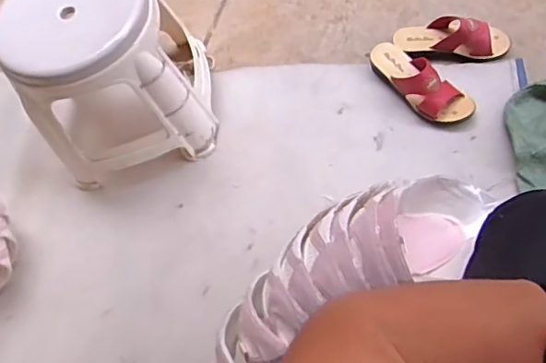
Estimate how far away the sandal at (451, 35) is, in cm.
115.5
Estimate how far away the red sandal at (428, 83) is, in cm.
108.7
